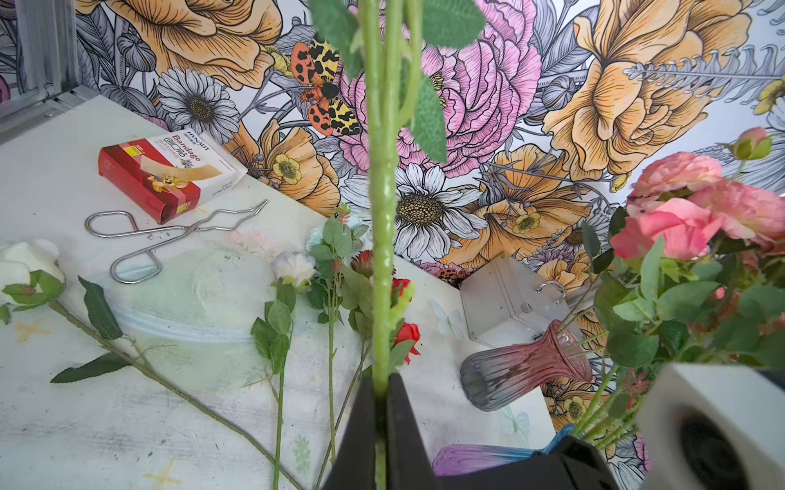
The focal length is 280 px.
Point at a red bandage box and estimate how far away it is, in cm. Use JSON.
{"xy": [173, 170], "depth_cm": 39.7}
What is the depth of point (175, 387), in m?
0.306
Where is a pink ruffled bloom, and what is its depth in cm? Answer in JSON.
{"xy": [680, 170], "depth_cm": 30.9}
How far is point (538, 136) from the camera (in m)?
0.502
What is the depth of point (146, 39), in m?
0.400
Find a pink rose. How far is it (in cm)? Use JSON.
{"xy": [677, 220], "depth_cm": 26.8}
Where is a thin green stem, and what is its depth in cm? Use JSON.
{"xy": [66, 313], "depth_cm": 28.1}
